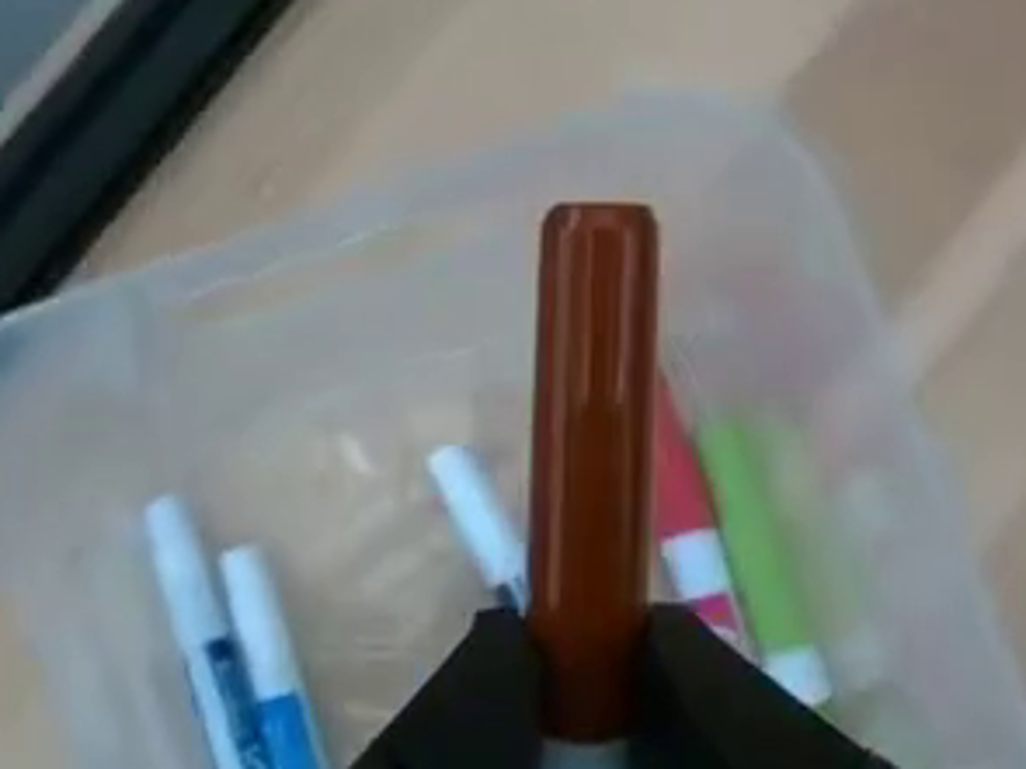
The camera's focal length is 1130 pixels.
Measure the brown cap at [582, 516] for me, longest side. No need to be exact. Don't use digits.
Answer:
four centimetres
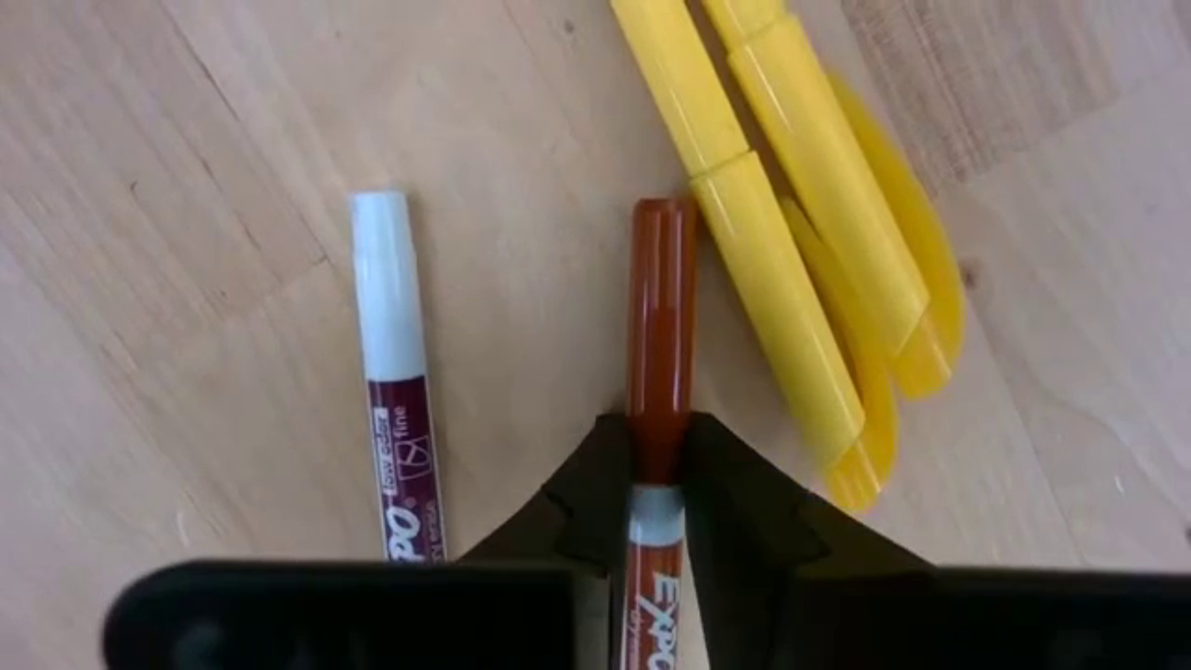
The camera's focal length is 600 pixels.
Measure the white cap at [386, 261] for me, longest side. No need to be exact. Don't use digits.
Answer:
three centimetres
